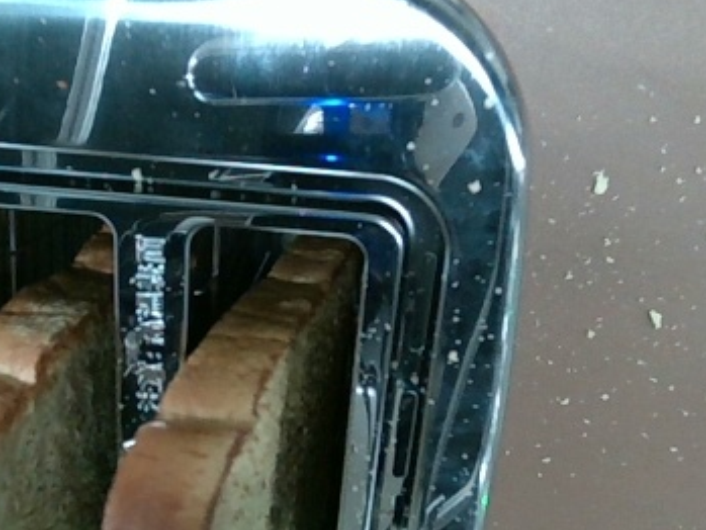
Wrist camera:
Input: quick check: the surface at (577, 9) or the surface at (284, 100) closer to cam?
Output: surface at (284, 100)
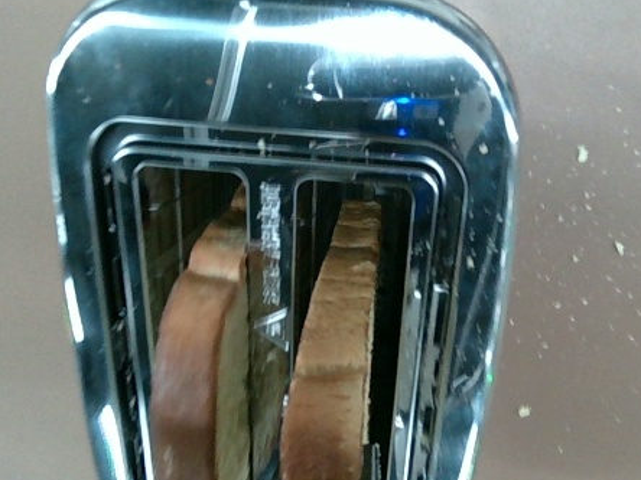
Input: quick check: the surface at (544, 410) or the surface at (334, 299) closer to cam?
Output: surface at (334, 299)
